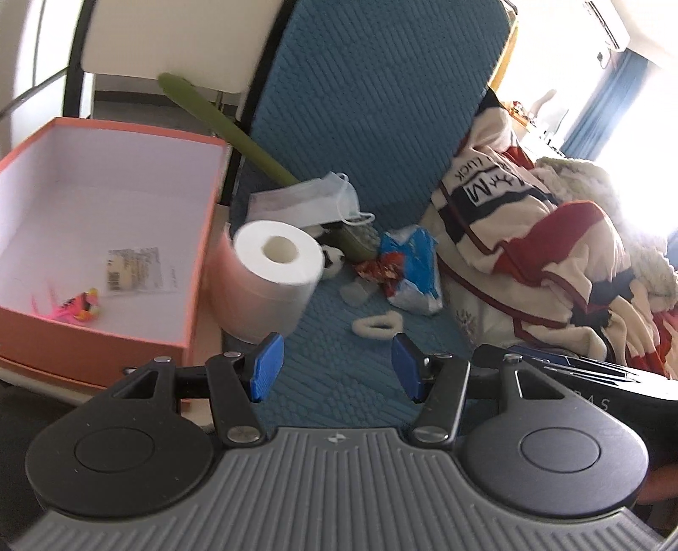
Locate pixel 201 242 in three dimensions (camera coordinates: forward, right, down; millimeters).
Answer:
(257, -120, -22)

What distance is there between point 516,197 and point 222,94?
0.508 m

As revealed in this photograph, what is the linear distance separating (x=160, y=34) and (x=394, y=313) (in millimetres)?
539

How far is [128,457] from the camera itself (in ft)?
0.147

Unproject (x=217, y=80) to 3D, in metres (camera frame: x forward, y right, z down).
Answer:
(0.378, -0.177, -0.270)

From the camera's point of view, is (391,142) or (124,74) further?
(391,142)

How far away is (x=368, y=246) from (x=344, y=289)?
0.281 feet

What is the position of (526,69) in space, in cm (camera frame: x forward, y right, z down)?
(201.6, 163.0, -173.5)

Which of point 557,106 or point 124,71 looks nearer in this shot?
point 124,71

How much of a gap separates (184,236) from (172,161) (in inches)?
4.67

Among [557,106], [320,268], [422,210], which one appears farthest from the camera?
[557,106]

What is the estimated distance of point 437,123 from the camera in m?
0.496

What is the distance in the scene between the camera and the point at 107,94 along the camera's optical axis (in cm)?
130.1

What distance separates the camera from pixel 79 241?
31.6cm

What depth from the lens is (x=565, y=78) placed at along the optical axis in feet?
6.895

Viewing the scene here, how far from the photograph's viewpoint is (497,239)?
0.457 metres

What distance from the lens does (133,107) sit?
4.624ft

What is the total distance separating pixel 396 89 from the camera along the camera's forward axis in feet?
1.452

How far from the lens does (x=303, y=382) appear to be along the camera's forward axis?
1.094ft

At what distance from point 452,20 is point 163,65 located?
1.477 feet

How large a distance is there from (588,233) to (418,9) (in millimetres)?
441

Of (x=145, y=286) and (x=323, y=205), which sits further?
(x=323, y=205)

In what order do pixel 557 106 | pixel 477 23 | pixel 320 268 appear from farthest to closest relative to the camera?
pixel 557 106 > pixel 477 23 > pixel 320 268
